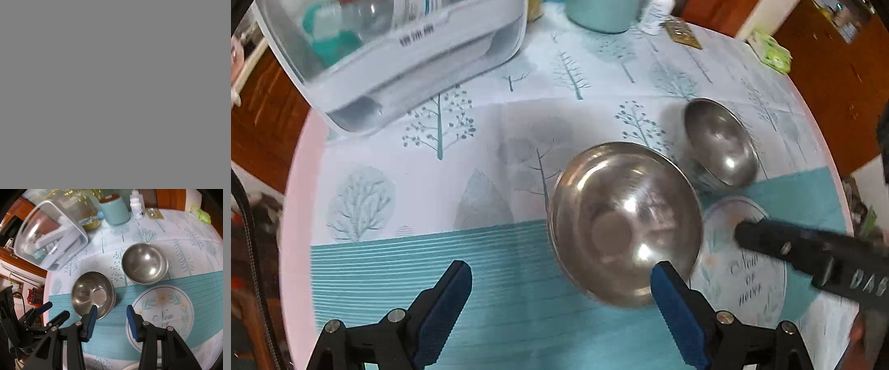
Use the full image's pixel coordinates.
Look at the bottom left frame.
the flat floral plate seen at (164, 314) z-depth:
18 centimeters
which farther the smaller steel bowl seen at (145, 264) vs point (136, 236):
point (136, 236)
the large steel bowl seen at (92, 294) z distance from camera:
23 centimeters
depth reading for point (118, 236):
29 centimeters
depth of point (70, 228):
23 centimeters
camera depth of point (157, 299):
20 centimeters
